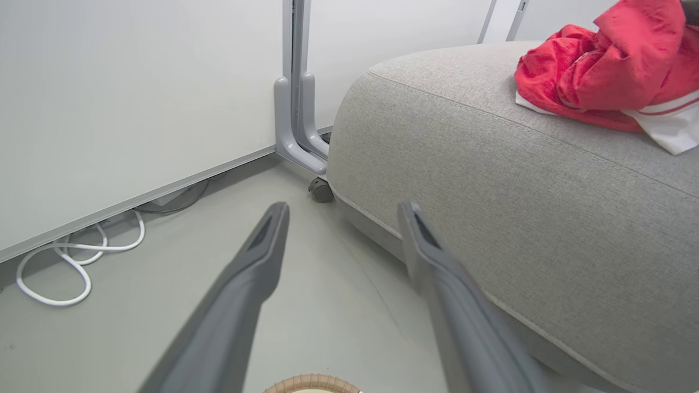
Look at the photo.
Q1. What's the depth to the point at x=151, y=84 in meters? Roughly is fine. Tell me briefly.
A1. 0.45 m, roughly.

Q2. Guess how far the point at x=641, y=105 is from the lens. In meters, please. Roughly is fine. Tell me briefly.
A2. About 0.25 m from the camera.

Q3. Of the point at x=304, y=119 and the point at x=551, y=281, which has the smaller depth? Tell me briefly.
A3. The point at x=551, y=281, I think.

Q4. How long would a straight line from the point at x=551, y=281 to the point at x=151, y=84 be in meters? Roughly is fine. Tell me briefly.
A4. About 0.62 m apart.

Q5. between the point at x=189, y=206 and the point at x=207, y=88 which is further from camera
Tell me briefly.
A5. It would be the point at x=189, y=206.

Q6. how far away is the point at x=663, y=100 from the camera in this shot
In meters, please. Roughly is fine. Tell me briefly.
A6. The point at x=663, y=100 sits about 0.24 m away.

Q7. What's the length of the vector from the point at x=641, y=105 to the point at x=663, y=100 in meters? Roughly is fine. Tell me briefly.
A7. It comes to 0.02 m.

